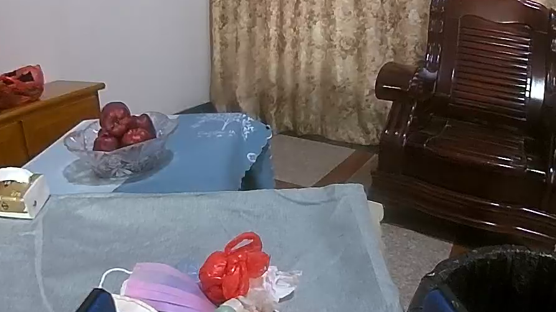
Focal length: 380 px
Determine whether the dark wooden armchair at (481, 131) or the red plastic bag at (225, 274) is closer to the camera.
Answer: I'd say the red plastic bag.
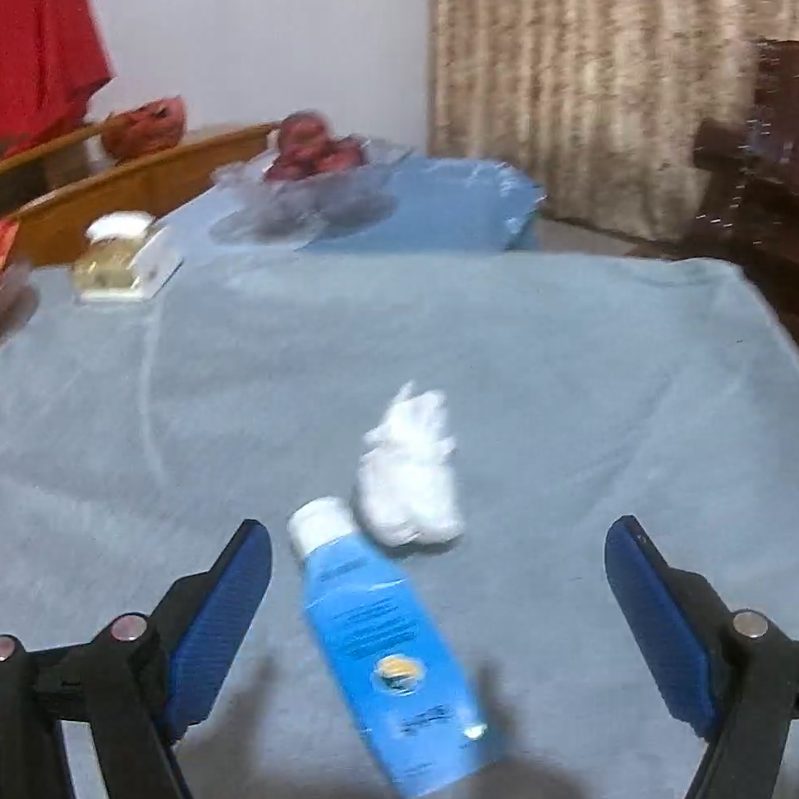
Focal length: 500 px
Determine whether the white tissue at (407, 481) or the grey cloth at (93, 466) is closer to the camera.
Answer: I'd say the white tissue.
